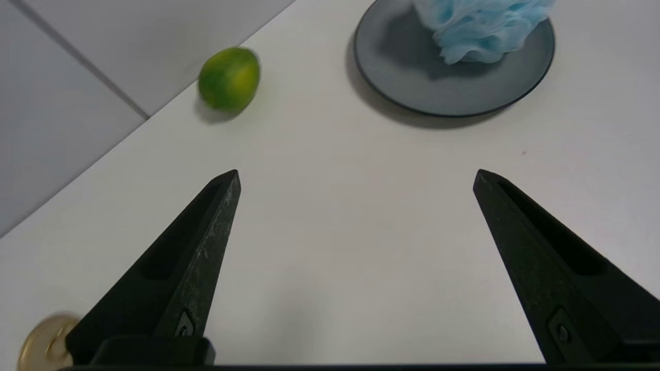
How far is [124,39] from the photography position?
0.375 metres

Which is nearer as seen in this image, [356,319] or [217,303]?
[356,319]

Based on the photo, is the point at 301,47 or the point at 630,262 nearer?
the point at 630,262

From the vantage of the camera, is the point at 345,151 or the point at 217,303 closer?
the point at 217,303

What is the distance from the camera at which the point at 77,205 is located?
1.357 ft

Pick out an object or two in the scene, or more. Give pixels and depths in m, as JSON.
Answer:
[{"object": "plate", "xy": [412, 77], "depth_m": 0.400}]

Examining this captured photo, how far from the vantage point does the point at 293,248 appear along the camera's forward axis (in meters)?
0.344

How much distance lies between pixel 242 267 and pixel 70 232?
0.760ft

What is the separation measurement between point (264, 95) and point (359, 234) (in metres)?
0.225

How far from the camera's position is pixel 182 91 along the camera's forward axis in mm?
464

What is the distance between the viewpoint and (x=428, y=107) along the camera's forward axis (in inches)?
14.71

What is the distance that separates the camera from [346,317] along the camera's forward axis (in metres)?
0.309

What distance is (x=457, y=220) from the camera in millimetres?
327

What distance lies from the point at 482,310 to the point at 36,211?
0.532m

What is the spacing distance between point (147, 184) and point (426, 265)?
1.110 feet

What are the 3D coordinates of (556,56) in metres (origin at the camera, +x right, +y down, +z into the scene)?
(0.267, -0.147, 0.383)

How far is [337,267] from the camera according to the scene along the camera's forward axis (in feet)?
1.078

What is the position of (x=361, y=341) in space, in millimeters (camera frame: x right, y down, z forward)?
(32, 143, 298)
